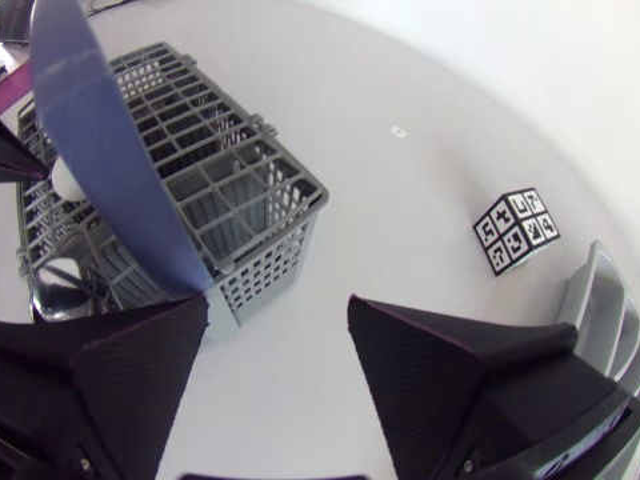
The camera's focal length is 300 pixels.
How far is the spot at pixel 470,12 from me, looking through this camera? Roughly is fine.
Maybe 0.37 m.

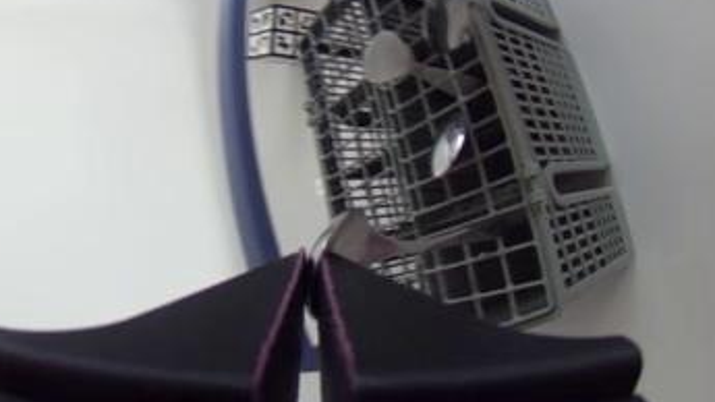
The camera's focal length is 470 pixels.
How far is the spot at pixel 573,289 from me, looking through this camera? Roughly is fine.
Maybe 0.20 m.

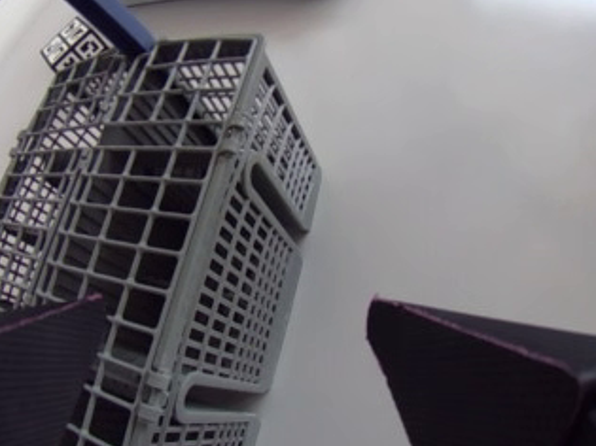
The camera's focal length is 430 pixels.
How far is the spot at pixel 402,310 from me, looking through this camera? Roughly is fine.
Maybe 0.09 m.

